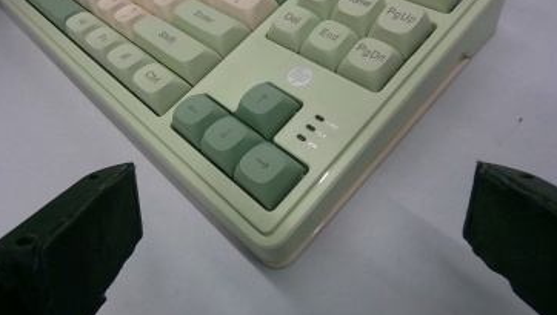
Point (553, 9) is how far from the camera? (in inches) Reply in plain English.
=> Seen from the camera, point (553, 9) lies at a depth of 6.2in.
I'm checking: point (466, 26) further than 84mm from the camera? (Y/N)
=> Y
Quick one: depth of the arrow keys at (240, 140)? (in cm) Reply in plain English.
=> Along the camera's viewing axis, the arrow keys at (240, 140) is 11.4cm out.
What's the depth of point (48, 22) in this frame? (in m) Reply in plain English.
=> Point (48, 22) is at a depth of 0.187m.
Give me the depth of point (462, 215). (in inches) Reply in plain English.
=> Point (462, 215) lies at roughly 4.6in from the camera.
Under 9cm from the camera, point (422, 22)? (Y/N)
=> N
